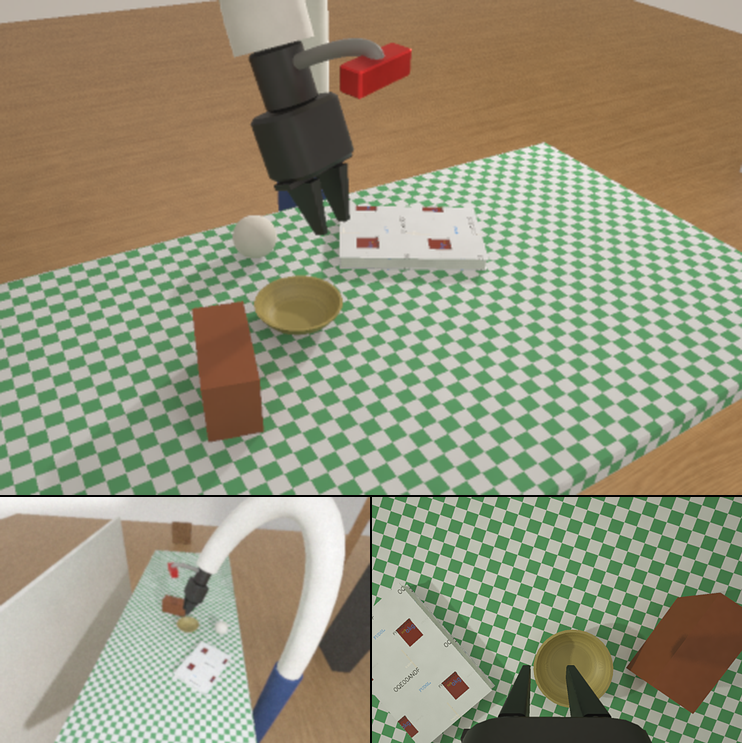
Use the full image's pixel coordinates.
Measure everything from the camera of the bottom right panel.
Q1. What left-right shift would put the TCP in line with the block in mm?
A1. 137 to the right

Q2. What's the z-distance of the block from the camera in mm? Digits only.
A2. 195

